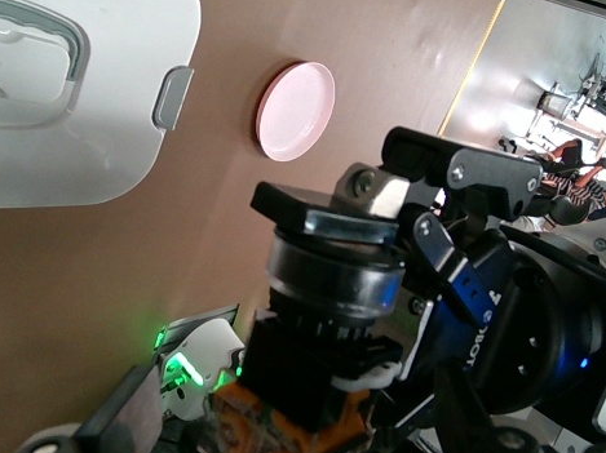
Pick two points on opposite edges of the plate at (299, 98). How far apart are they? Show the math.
Physical size ≈ 18.2 cm
Edges: (275, 158), (314, 63)
Size in pixels = √((314 - 275)² + (158 - 63)²) = 103 px
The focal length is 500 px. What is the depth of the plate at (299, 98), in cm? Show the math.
Distance = focal length × physical size / size in pixels = 500 × 18.2 / 103 = 88.3 cm
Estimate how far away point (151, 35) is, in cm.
43.8
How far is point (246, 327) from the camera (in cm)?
114.5
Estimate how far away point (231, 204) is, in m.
0.890
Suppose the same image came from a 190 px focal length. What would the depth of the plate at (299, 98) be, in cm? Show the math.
Distance = focal length × physical size / size in pixels = 190 × 18.2 / 103 = 33.6 cm
